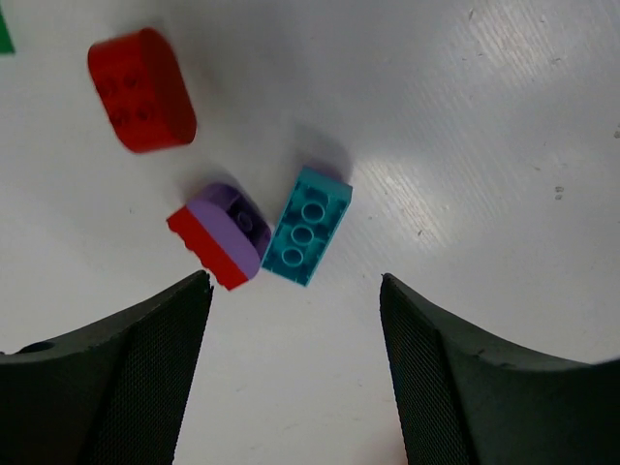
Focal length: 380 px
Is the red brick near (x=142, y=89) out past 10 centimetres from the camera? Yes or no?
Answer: Yes
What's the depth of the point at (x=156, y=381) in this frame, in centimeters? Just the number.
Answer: 10.0
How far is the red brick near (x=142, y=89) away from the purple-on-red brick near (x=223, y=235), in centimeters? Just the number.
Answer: 9.2
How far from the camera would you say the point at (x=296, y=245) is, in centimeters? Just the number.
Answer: 22.3
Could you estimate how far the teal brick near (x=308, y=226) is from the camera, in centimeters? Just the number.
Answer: 21.3
